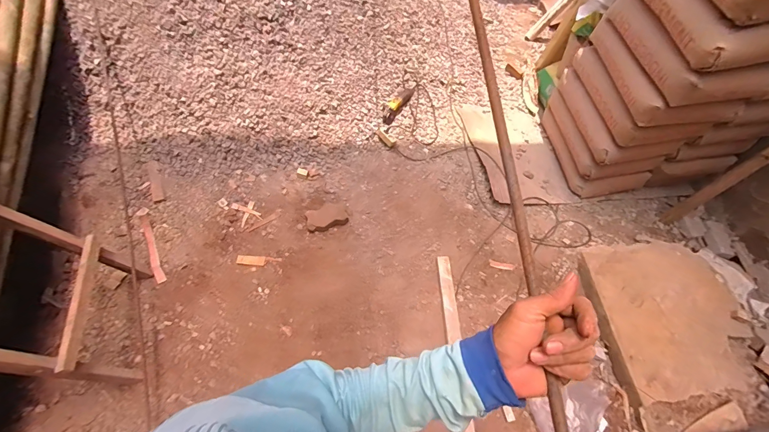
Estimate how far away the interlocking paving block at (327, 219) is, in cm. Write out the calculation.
Edge pixels: (305, 225), (348, 212)
True span ≈ 23.3 cm
Span in pixels = √((348 - 305)² + (225 - 212)²) = 45 px
Focal length ≈ 330 px
Depth = focal length · true span / span in pixels = 330 · 23.3 / 45 = 170.9 cm
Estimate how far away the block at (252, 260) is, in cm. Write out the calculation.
Edge pixels: (236, 259), (266, 261)
True span ≈ 14.7 cm
Span in pixels = √((266 - 236)² + (261 - 259)²) = 30 px
Depth = focal length · true span / span in pixels = 330 · 14.7 / 30 = 161.7 cm
